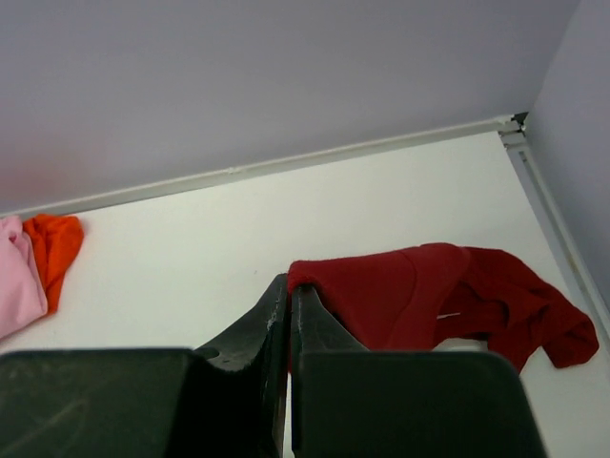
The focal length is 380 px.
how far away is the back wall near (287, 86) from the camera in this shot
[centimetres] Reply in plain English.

I'd estimate 58.0 centimeters.

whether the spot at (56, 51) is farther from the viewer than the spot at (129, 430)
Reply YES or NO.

YES

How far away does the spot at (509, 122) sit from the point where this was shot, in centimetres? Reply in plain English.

I'd say 67.6 centimeters.

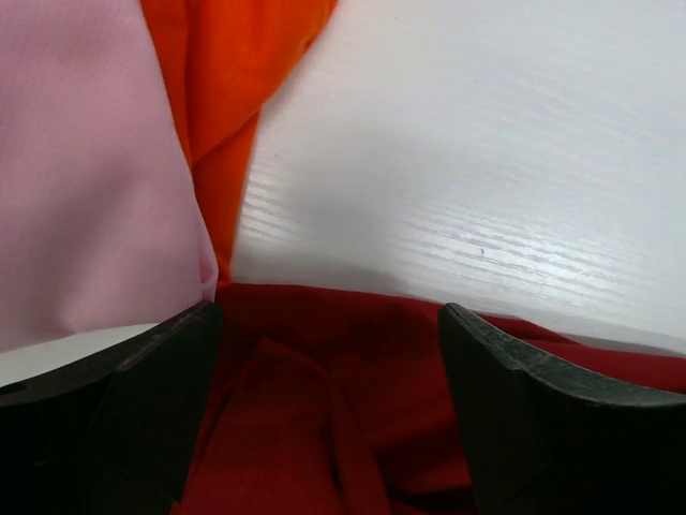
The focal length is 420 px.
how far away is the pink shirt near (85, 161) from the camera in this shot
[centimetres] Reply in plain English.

I'd estimate 10.5 centimeters.

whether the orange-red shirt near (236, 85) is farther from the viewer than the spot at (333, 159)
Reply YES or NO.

NO

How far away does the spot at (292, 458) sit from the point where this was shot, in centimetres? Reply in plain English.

I'd say 16.1 centimeters.

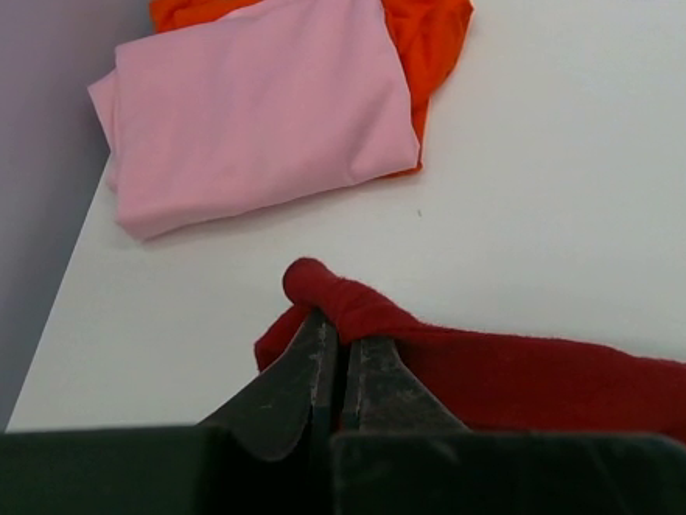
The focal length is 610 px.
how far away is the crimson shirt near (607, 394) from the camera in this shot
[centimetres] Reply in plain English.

I'd estimate 36.7 centimeters.

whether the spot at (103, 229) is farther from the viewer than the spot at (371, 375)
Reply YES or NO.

YES

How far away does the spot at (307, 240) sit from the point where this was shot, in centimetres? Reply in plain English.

I'd say 47.7 centimeters.

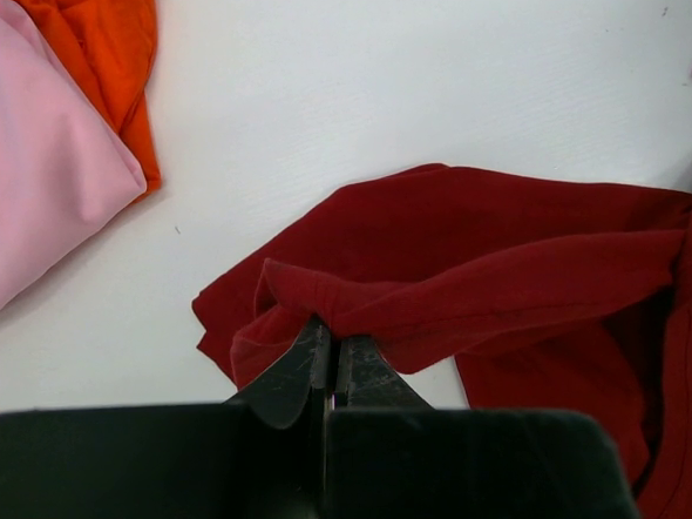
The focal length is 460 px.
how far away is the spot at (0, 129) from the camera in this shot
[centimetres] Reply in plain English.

I'd estimate 30.7 centimeters.

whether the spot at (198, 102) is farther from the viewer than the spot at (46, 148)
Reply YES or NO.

YES

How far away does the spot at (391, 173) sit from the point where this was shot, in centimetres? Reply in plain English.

I'd say 31.5 centimeters.

